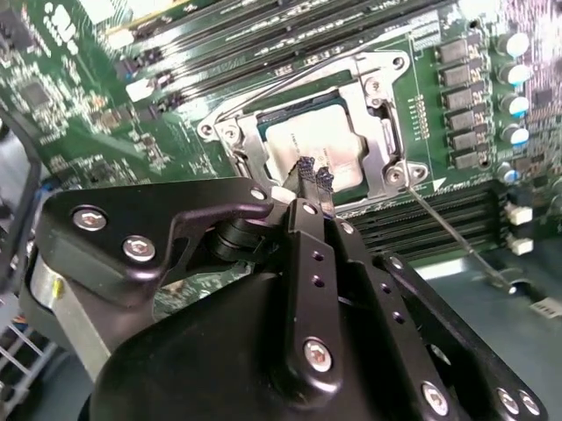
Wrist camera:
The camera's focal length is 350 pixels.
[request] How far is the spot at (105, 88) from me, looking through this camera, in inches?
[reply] 6.6 inches
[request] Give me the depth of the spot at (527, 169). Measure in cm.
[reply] 17.2 centimetres
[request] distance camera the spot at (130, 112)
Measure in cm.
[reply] 17.2 centimetres
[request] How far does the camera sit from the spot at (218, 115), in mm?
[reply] 168 millimetres
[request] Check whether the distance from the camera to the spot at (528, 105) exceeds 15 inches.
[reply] no
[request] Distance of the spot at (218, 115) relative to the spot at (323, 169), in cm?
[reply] 5.7 centimetres
